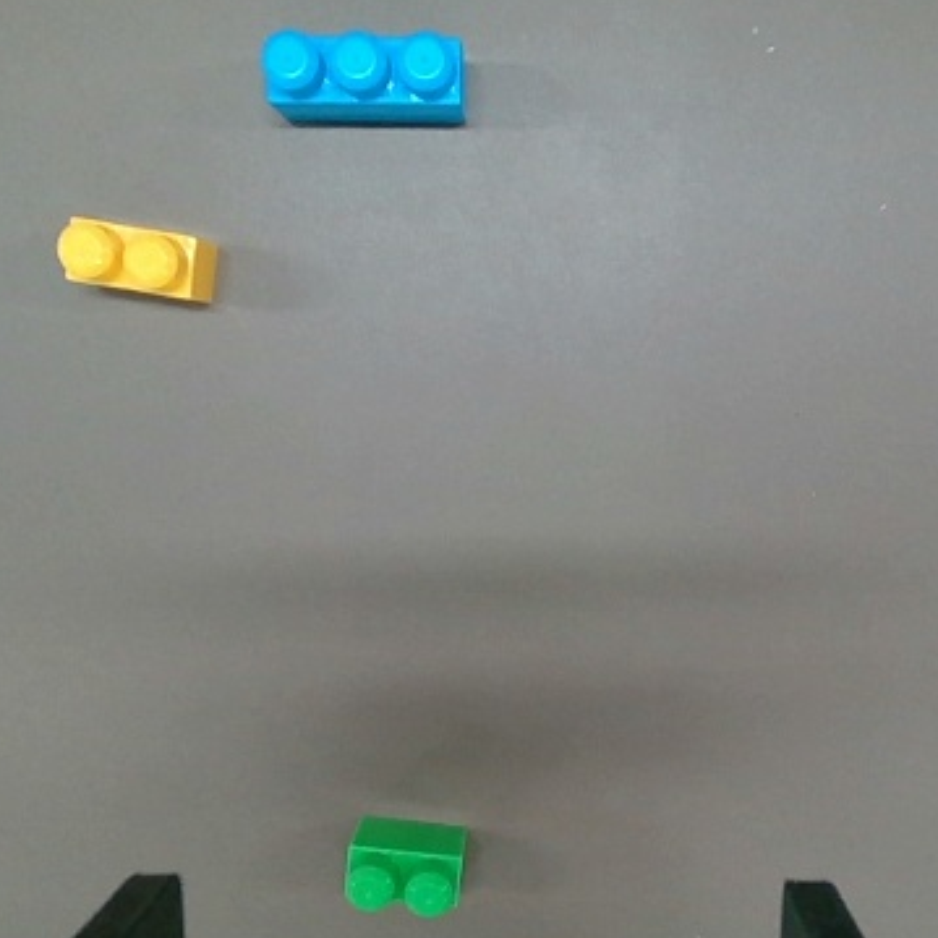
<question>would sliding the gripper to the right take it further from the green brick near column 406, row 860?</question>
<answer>yes</answer>
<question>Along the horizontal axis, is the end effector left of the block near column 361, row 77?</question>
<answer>no</answer>
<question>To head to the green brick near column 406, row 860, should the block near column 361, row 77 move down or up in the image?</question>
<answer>down</answer>
